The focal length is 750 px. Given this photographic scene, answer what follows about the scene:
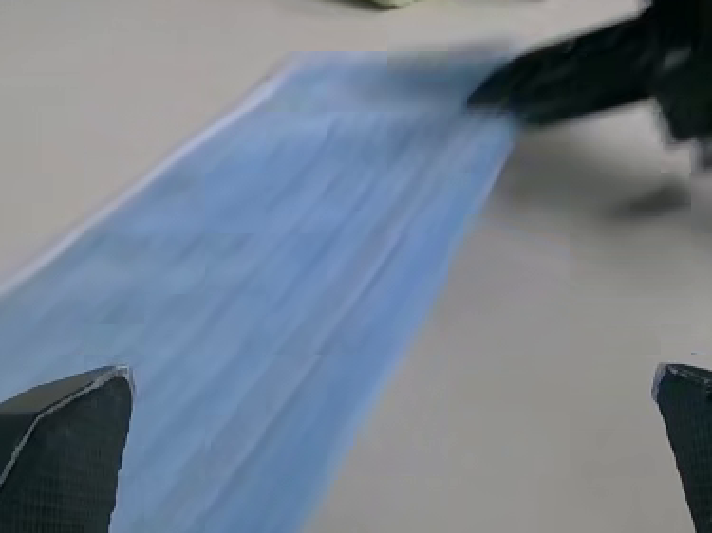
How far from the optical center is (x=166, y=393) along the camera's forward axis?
18.3cm

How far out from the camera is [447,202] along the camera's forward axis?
27.0 cm

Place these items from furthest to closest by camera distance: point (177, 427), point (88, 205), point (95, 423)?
point (88, 205), point (177, 427), point (95, 423)

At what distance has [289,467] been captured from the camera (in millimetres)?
169

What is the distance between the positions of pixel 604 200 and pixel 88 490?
0.804 feet

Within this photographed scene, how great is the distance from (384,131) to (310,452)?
0.162m

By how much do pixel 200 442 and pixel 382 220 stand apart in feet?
0.362

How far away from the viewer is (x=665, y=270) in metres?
0.258

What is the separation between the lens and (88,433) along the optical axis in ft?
0.275

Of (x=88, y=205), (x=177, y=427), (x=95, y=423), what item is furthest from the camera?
(x=88, y=205)

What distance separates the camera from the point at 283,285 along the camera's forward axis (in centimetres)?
22.3

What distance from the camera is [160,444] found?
0.170m

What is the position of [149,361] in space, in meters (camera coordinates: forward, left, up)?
(0.192, 0.054, -0.025)

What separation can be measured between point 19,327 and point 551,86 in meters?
0.202

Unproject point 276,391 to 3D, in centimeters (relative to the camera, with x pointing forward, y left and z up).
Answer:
(18.8, 2.0, -3.2)

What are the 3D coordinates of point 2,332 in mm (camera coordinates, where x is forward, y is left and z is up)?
(196, 95, -18)

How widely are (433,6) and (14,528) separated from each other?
0.439 m

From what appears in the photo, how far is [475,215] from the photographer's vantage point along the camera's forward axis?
0.885ft

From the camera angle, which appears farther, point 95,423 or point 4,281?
point 4,281

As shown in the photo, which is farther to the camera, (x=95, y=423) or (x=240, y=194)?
(x=240, y=194)

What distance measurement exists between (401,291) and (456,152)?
0.281 feet

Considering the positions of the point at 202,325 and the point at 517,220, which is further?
the point at 517,220

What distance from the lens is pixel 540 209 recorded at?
27.8cm
